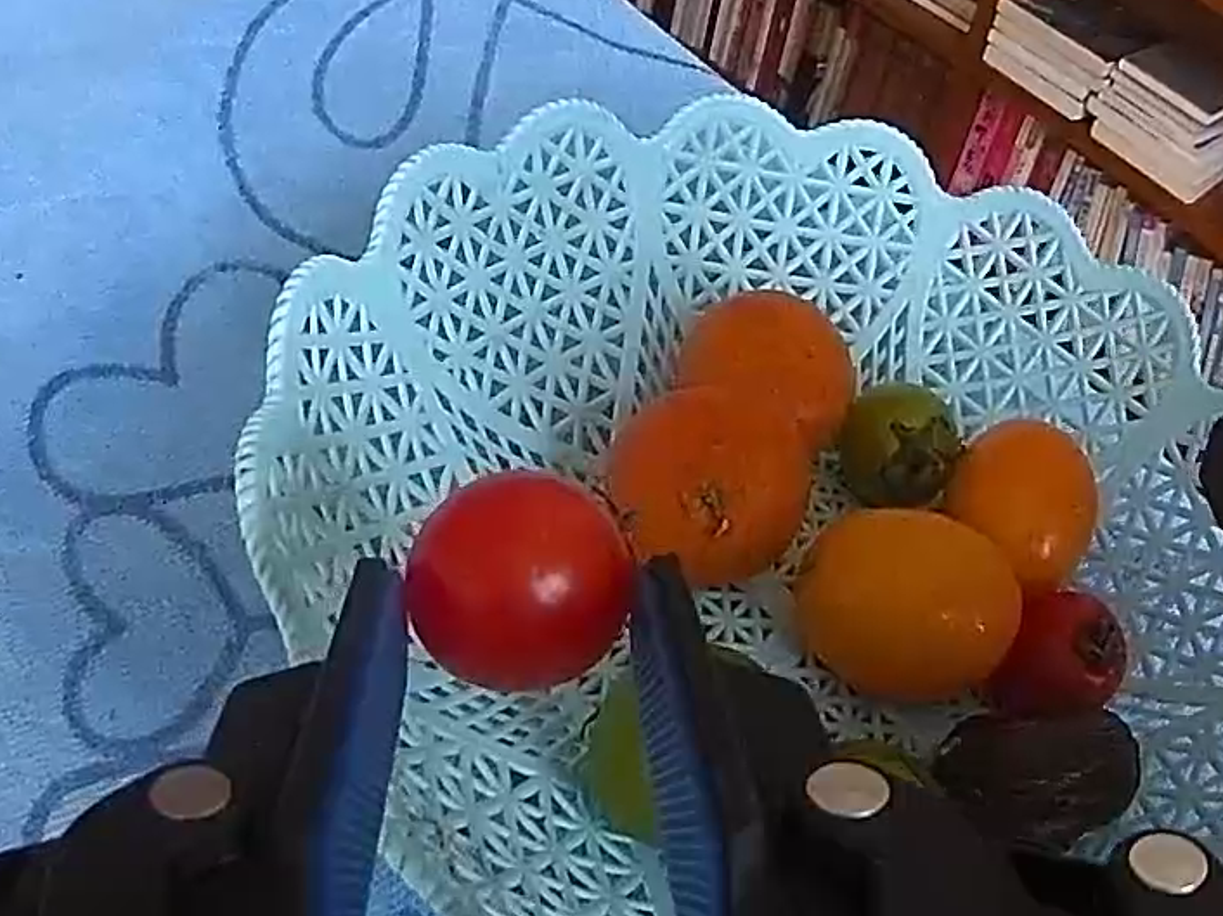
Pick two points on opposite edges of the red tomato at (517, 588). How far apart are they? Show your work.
Actual size ≈ 2.6 cm
Edges: (504, 691), (532, 472)
Size in pixels = √((532 - 504)² + (691 - 472)²) = 221 px
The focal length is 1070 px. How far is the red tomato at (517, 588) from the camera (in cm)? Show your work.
Distance = focal length · actual size / size in pixels = 1070 · 2.6 / 221 = 12.6 cm
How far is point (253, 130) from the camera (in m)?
0.300
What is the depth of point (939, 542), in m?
0.183
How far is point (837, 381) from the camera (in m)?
0.222
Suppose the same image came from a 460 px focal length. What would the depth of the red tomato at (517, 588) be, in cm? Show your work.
Distance = focal length · actual size / size in pixels = 460 · 2.6 / 221 = 5.4 cm
